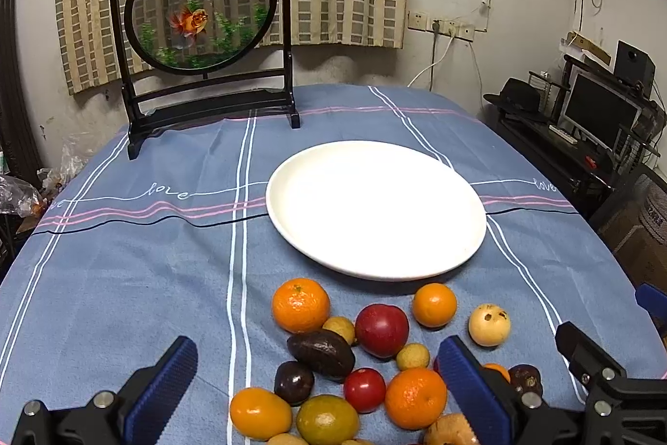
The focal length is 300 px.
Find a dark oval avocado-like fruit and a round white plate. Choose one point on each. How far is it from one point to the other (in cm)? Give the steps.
Dark oval avocado-like fruit: pixel (321, 354), depth ≈ 18.9 cm
Round white plate: pixel (288, 236), depth ≈ 27.1 cm
Gap across the image ≈ 8.7 cm
Depth gap = 27.1 − 18.9 = 8.2 cm
Straight-line distance = √(gap across the image² + depth gap²) = √(8.7² + 8.2²) = 12.0 cm
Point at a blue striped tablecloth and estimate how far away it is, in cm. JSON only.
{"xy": [134, 284], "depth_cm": 26.7}
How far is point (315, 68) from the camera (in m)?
1.06
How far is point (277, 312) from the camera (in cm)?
22.5
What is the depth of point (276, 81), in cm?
107.3
